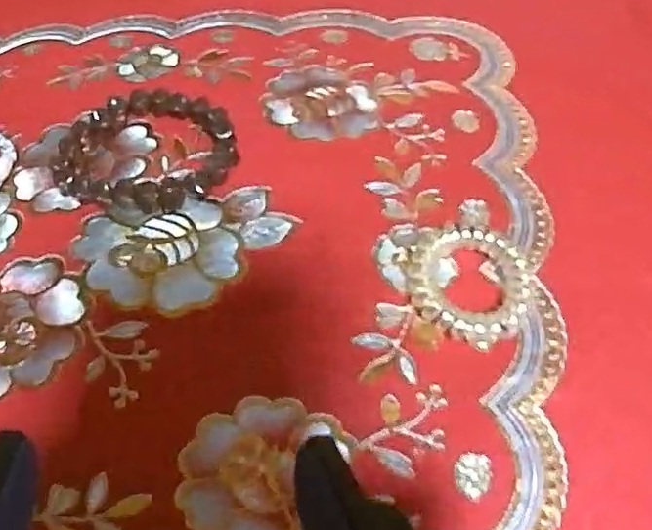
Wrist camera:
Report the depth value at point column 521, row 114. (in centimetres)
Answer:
roughly 23.3 centimetres
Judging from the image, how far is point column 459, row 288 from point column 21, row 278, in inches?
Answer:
roughly 6.0 inches
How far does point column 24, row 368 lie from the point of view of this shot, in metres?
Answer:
roughly 0.175 metres
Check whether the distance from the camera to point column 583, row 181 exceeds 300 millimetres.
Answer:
no
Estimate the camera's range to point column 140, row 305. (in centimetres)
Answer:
roughly 18.8 centimetres
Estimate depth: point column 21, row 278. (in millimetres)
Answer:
roughly 194 millimetres
